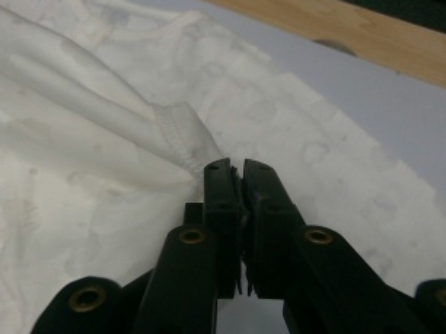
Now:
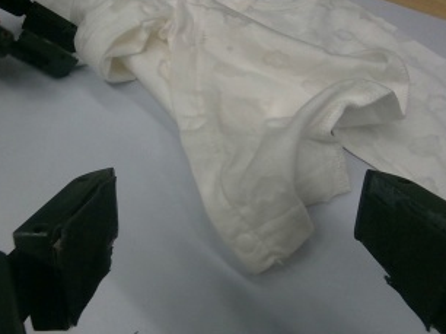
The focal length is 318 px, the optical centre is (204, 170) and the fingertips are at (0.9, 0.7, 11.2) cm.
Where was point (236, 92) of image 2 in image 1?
[58, 173]
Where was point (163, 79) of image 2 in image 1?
out of view
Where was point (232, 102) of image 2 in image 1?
[51, 192]
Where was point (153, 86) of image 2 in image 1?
out of view
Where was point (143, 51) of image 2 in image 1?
out of view
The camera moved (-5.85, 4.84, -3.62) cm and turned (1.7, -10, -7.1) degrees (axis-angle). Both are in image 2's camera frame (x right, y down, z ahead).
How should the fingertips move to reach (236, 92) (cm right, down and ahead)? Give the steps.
In image 1: (58, 173)
Lens distortion: small
Corrected for the turn = (58, 173) rotated by (-1.7, 10, 7.1) degrees = (121, 168)
Disparity in x = 121 - 236 = -115 px
Pixels from centre = 121 - 204 = -83 px
Depth = (focal length * move right - pixels from centre * move ahead) / disparity = (318 * (-5.85) - (-83) * (-3.62)) / (-115) = (-1860.3 - 300.46) / (-115) = -2160.76 / (-115) = 18.8 cm
Right of the camera = (x - centre x) * depth / focal length = (236 - 204) * 18.8 / 318 = 1.9 cm
Down from the camera = (y - centre y) * depth / focal length = (92 - 170) * 18.8 / 318 = -4.6 cm
Offset = (right, down, depth) - fingertips = (1.9, -4.6, 18.8) - (0.9, 0.7, 11.2) = (1.0, -5.3, 7.6) cm
Between the fingers? no
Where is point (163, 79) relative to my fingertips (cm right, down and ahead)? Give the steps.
In image 1: out of view, so can't triangulate
Estimated depth ~ 20.3 cm
Right of the camera = (x - centre x) * depth / focal length = (163 - 204) * 20.3 / 318 = -2.6 cm
Down from the camera = (y - centre y) * depth / focal length = (79 - 170) * 20.3 / 318 = -5.8 cm
Offset = (right, down, depth) - fingertips = (-2.6, -5.8, 20.3) - (0.9, 0.7, 11.2) = (-3.5, -6.5, 9.1) cm
Between the fingers? no
